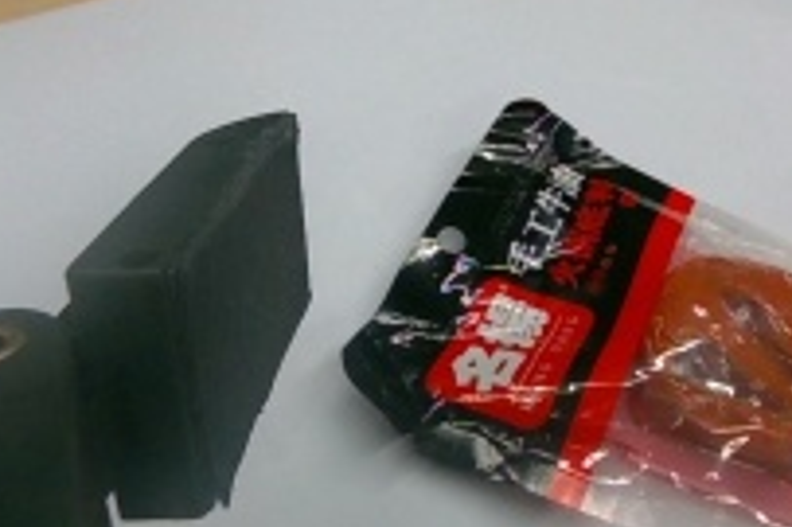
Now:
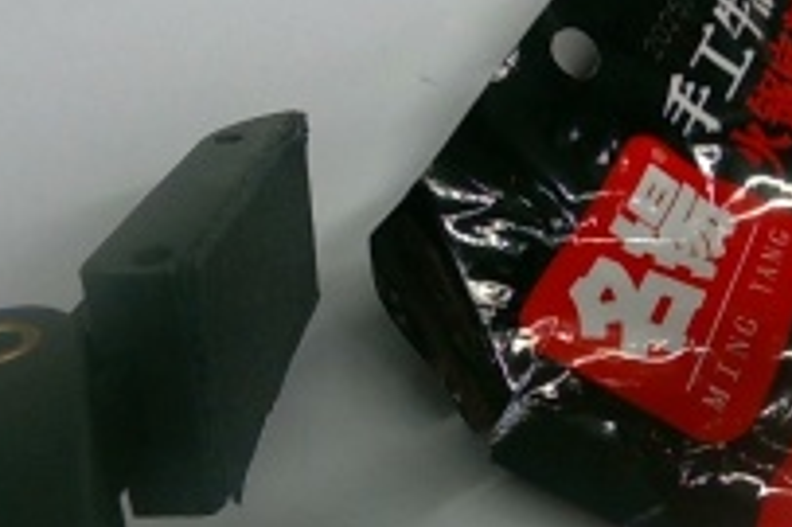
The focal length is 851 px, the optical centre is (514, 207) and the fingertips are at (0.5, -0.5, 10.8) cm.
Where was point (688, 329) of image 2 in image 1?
[513, 376]
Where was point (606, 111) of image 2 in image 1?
[472, 267]
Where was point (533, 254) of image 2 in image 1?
[433, 348]
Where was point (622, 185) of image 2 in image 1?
[482, 305]
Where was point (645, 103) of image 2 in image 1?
[495, 259]
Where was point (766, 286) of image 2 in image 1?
[560, 348]
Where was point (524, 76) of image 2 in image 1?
[424, 256]
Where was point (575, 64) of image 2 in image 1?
[451, 246]
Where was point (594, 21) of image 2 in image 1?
[463, 219]
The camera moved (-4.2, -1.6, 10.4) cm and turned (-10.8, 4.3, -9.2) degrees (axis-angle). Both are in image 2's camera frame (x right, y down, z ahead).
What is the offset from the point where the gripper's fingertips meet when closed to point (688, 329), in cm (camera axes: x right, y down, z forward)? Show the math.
Same point in image 1: (513, 376)
Lens distortion: small
Corrected for the turn = (513, 376) rotated by (10.8, -4.3, 9.2) degrees = (436, 207)
Disparity in x = 436 − 688 = -252 px
Pixels from centre = 436 − 514 = -78 px
Depth = (focal length × move right − pixels from centre × move ahead) / disparity = (851 × (-4.2) − (-78) × 10.4) / (-252) = (-3574.2 − (-811.2)) / (-252) = -2763 / (-252) = 11.0 cm
Right of the camera = (x − centre x) × depth / focal length = (688 − 514) × 11.0 / 851 = 2.2 cm
Down from the camera = (y − centre y) × depth / focal length = (329 − 207) × 11.0 / 851 = 1.6 cm
Offset = (right, down, depth) − fingertips = (2.2, 1.6, 11.0) − (0.5, -0.5, 10.8) = (1.7, 2.1, 0.2) cm
Between the fingers? no
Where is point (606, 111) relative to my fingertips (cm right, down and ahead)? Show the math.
Same point in image 1: (472, 267)
Lens distortion: small
Corrected for the turn = (472, 267) rotated by (10.8, -4.3, 9.2) degrees = (411, 94)
Disparity in x = 411 − 606 = -195 px
Pixels from centre = 411 − 514 = -103 px
Depth = (focal length × move right − pixels from centre × move ahead) / disparity = (851 × (-4.2) − (-103) × 10.4) / (-195) = (-3574.2 − (-1071.2)) / (-195) = -2503 / (-195) = 12.8 cm
Right of the camera = (x − centre x) × depth / focal length = (606 − 514) × 12.8 / 851 = 1.4 cm
Down from the camera = (y − centre y) × depth / focal length = (111 − 207) × 12.8 / 851 = -1.4 cm
Offset = (right, down, depth) − fingertips = (1.4, -1.4, 12.8) − (0.5, -0.5, 10.8) = (0.9, -0.9, 2.0) cm
Between the fingers? no
